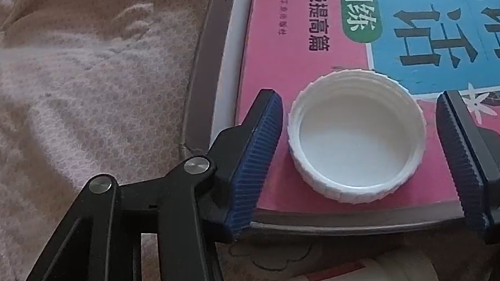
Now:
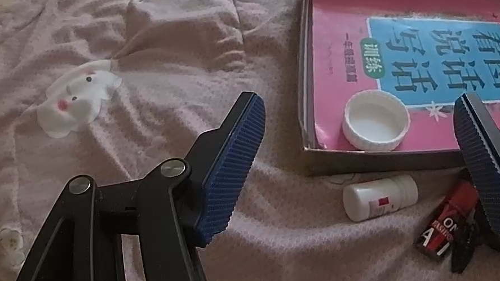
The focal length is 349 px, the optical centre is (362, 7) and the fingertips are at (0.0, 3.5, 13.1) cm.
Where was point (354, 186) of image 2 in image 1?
out of view
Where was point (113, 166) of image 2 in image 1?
out of view
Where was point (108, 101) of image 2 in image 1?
out of view
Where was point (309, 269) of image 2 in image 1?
out of view
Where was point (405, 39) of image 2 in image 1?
out of view
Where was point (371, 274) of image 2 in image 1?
out of view
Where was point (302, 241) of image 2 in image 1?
out of view
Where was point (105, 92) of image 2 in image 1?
out of view
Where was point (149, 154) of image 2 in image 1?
[3, 179]
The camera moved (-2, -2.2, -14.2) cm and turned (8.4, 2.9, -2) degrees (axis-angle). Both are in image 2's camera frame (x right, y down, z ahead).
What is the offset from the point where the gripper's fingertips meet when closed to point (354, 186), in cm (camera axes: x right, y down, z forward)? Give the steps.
Same point in image 1: out of view, so can't triangulate
Estimated depth ≈ 20.5 cm
Right of the camera ≈ -0.5 cm
Down from the camera ≈ 11.6 cm
Offset = (right, down, depth) - fingertips = (-0.5, 11.6, 20.5) - (0.0, 3.5, 13.1) = (-0.5, 8.1, 7.4) cm
Would closing now pinch that exact spot? no
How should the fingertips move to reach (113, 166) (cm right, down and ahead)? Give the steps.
Same point in image 1: out of view, so can't triangulate
Estimated depth ≈ 17.8 cm
Right of the camera ≈ -17.4 cm
Down from the camera ≈ 11.1 cm
Offset = (right, down, depth) - fingertips = (-17.4, 11.1, 17.8) - (0.0, 3.5, 13.1) = (-17.4, 7.6, 4.7) cm
Would closing now pinch that exact spot? no
